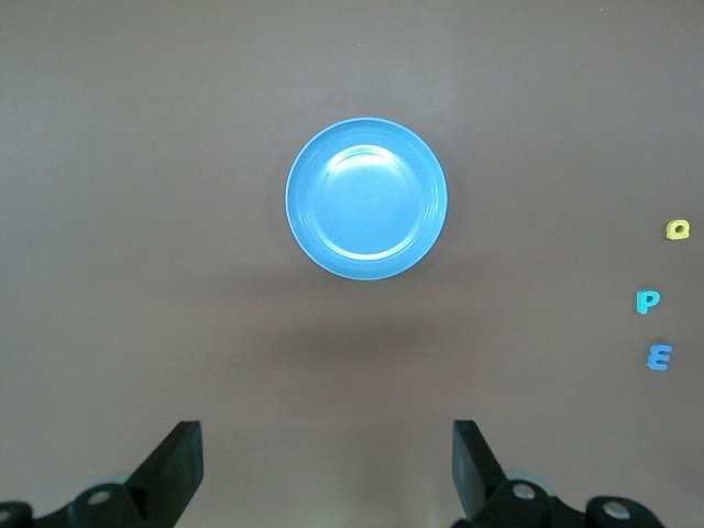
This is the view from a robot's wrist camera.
**Measure how far the blue plate at (365, 198) is from the gripper's fingertips. I need it in cm. Format: JSON**
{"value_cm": 40.0}

